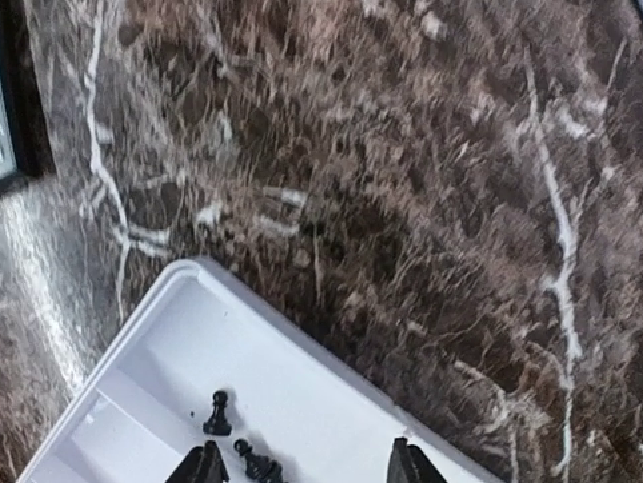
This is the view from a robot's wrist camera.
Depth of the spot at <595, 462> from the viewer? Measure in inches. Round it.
approximately 10 inches
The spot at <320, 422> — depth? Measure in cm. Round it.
approximately 24 centimetres
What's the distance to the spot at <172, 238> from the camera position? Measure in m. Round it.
approximately 0.23 metres
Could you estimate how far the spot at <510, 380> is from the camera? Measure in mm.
approximately 252 millimetres
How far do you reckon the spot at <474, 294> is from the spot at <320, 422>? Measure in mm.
approximately 111 millimetres
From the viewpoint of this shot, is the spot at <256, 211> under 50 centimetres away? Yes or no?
yes
